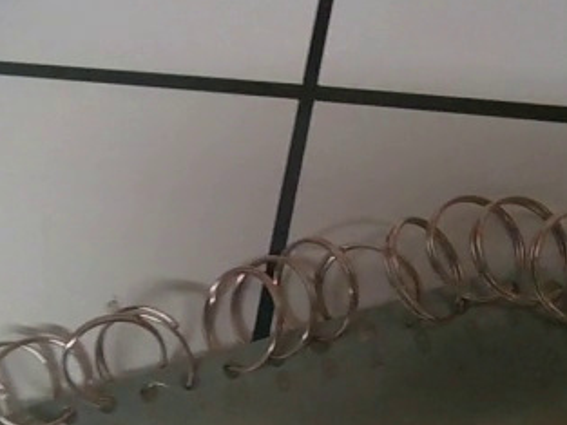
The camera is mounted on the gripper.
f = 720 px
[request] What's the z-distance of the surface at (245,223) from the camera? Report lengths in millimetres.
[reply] Approx. 168 millimetres.
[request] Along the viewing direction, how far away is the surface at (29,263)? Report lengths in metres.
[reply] Approx. 0.178 metres.
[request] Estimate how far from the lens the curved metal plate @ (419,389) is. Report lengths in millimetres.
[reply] Approx. 148 millimetres.
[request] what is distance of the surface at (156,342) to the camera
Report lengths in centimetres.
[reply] Approx. 16.5 centimetres.
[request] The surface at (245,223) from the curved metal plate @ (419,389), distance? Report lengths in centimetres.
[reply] Approx. 5.5 centimetres.
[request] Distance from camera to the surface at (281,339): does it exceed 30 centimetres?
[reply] No.
